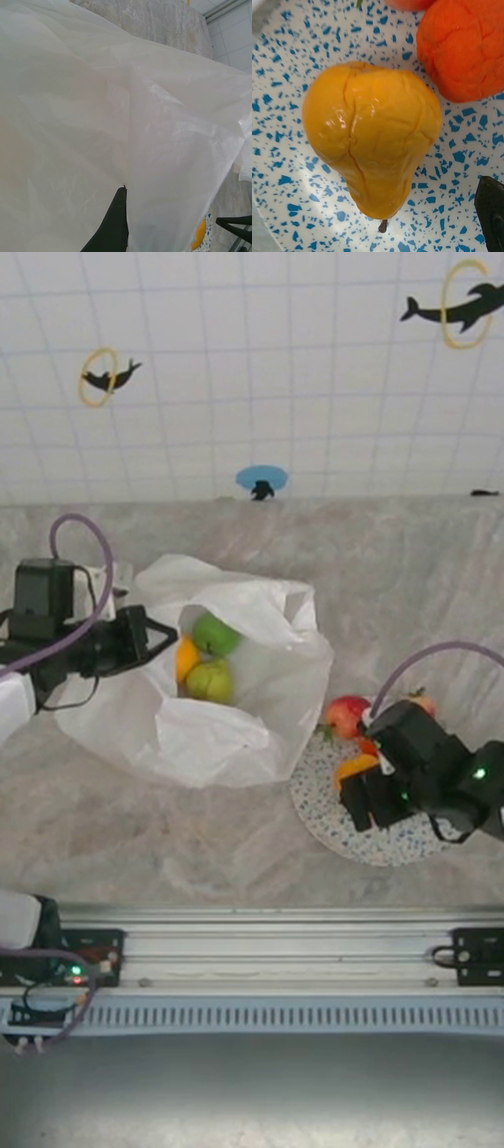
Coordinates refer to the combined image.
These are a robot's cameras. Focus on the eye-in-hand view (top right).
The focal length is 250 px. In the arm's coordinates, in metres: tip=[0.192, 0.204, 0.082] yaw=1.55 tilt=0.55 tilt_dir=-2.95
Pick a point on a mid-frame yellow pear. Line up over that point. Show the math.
Mid-frame yellow pear: pixel (370, 132)
Going straight down, the gripper lands at: (367, 179)
Error right in the image ≈ 0.003 m
Error up in the image ≈ 0.022 m
Image right, in the arm's axes = (cos(yaw), sin(yaw)) = (cos(1.55), sin(1.55)) = (0.021, 1.000)
Image up, in the arm's axes = (-sin(yaw), cos(yaw)) = (-1.000, 0.021)
Move = error right × image right + error up × image up = 0.003 × (0.021, 1.000) + 0.022 × (-1.000, 0.021) = (-0.022, 0.003) m
Goal = tip + move = (0.192, 0.204) + (-0.022, 0.003) = (0.170, 0.207) m
Distance to move = √((-0.022)² + 0.003²) = 0.022 m
Already lined up (within 0.02 m)? 0.022 ≥ 0.02, so no
